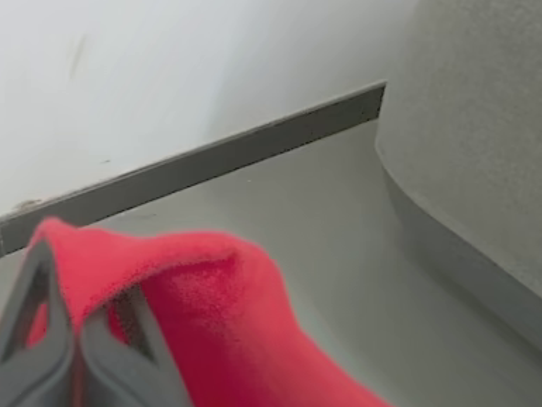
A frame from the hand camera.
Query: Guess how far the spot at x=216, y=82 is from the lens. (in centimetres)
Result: ~72.4 centimetres
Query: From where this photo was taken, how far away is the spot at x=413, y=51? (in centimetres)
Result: ~56.8 centimetres
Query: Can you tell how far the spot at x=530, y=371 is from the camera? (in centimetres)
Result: ~64.2 centimetres
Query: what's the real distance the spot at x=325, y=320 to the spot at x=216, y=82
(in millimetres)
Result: ~264 millimetres
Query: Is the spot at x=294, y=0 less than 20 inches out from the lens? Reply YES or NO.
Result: NO
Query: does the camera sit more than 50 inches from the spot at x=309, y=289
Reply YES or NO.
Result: NO
